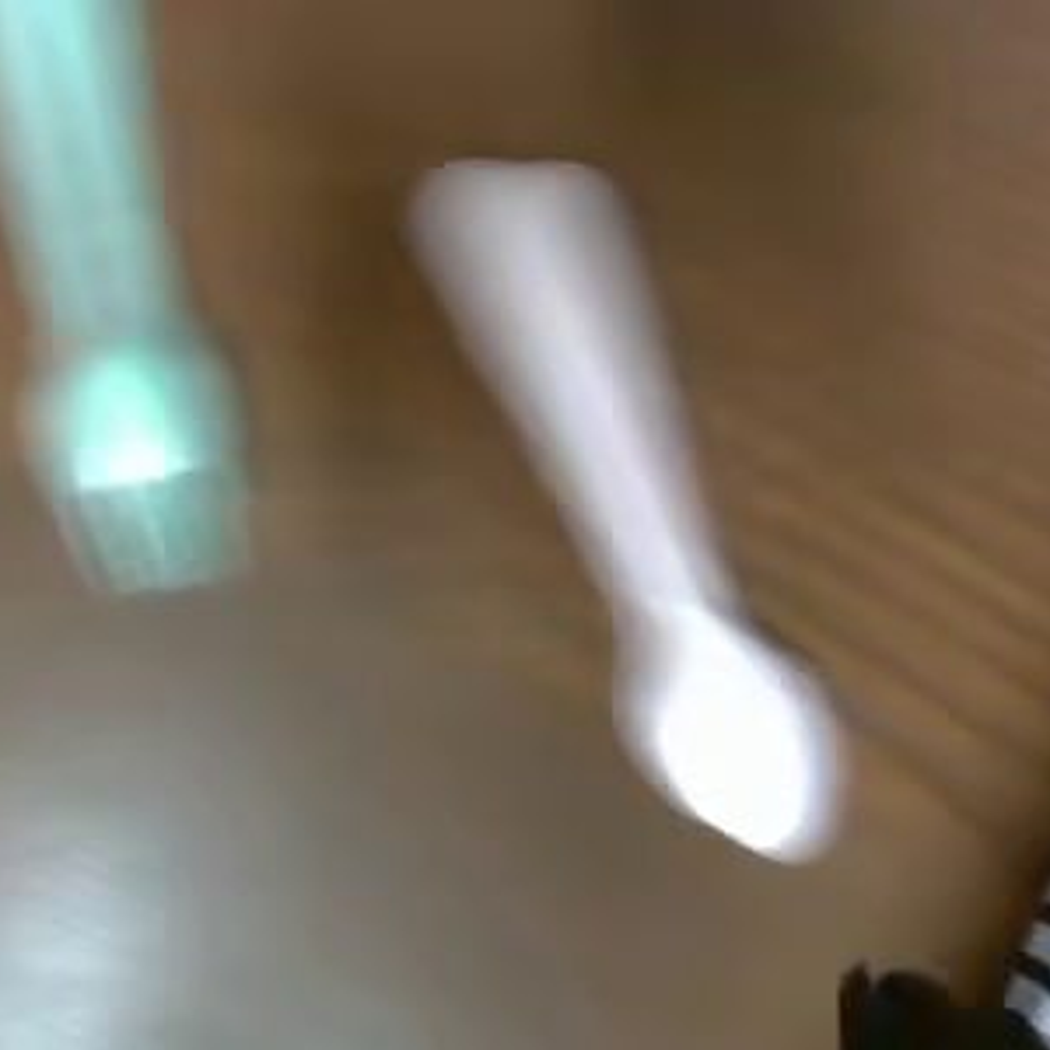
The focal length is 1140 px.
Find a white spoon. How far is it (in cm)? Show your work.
Pixel: (533, 264)
Edges: (492, 163), (784, 860)
Span in pixels = √((784 − 492)² + (860 − 163)²) = 756 px
Physical span ≈ 16.3 cm
Depth = focal length × physical span ÷ span in pixels = 1140 × 16.3 ÷ 756 = 24.6 cm
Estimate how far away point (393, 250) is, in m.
0.233
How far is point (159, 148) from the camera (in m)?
0.228
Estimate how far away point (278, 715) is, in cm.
24.3
